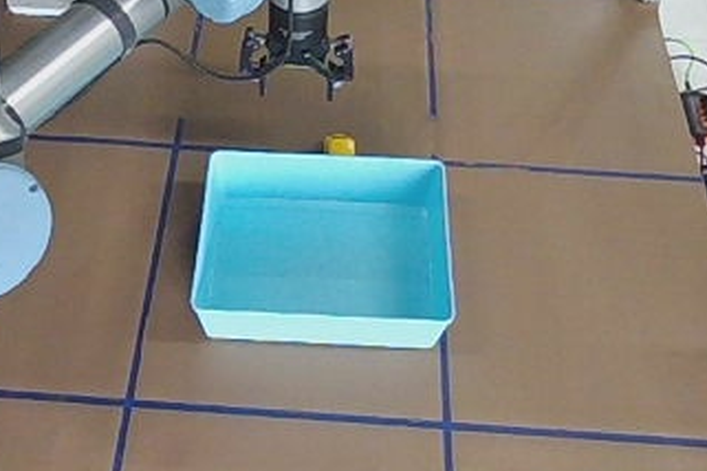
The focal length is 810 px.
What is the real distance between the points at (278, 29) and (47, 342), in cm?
50.7
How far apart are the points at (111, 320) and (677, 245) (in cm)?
79.7
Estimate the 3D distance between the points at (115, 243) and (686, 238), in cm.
81.2
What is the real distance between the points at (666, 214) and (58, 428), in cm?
89.2
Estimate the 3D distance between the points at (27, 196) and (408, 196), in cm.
66.1
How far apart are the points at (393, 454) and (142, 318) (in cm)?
37.0
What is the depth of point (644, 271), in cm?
113.0
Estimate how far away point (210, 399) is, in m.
1.026
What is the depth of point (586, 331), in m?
1.083
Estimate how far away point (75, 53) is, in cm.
84.3
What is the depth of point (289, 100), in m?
1.304
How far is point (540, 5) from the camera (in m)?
1.441
